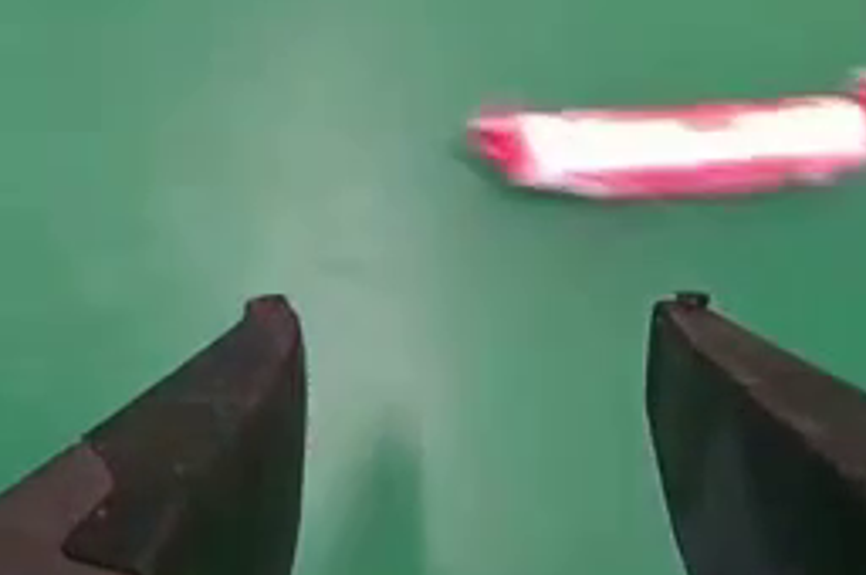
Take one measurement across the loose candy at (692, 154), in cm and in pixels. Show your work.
Real span ~ 1.6 cm
Opposite edges: (687, 106), (698, 197)
Span in pixels = sqrt((698 - 687)**2 + (197 - 106)**2) = 92 px
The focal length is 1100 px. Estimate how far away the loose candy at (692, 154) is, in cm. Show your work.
Distance = focal length * real span / span in pixels = 1100 * 1.6 / 92 = 19.1 cm
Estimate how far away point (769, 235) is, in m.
0.193
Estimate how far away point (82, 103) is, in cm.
17.6
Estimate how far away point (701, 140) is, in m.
0.185
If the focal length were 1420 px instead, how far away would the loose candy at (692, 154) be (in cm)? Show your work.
Distance = focal length * real span / span in pixels = 1420 * 1.6 / 92 = 24.7 cm
